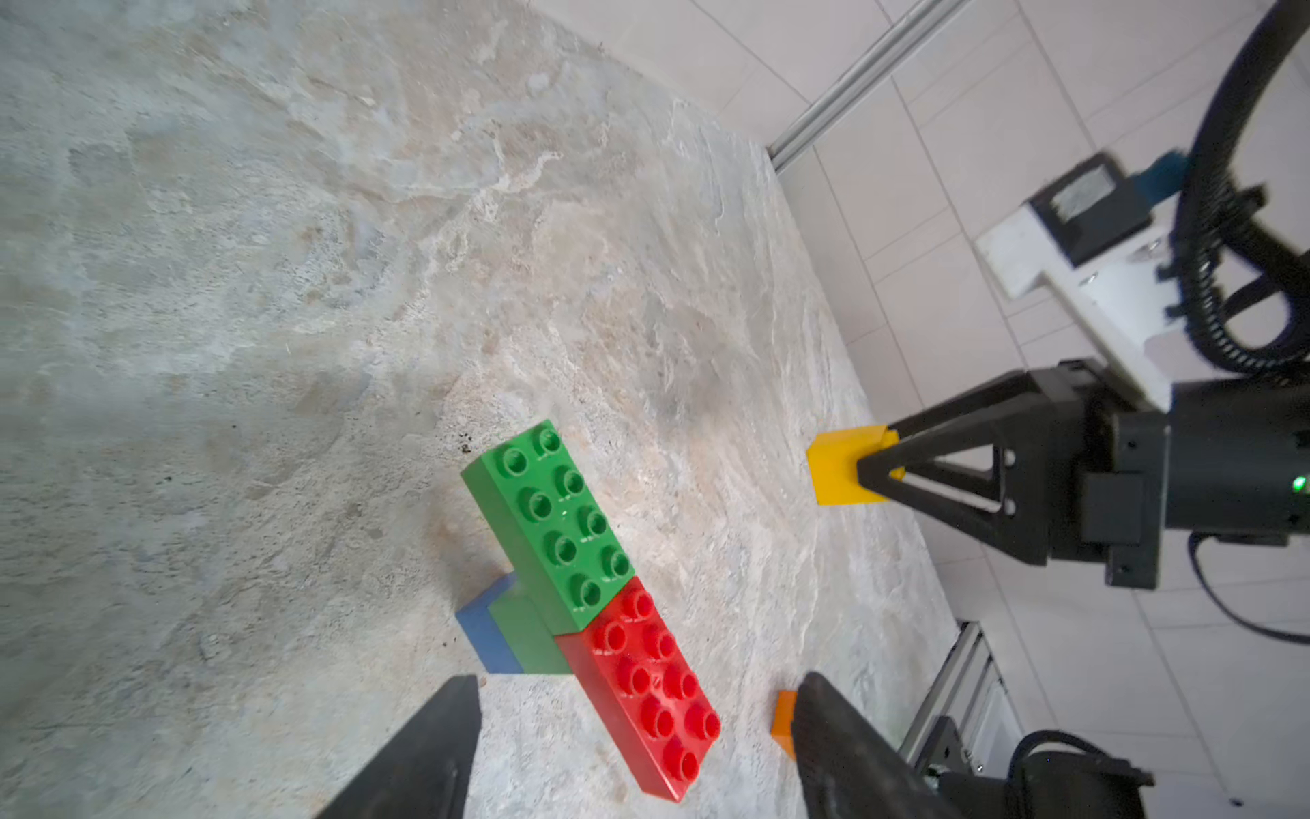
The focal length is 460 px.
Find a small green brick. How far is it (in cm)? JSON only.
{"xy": [525, 482], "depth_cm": 14.8}
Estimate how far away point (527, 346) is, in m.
0.287
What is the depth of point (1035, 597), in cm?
58.0
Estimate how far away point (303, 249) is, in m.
0.219
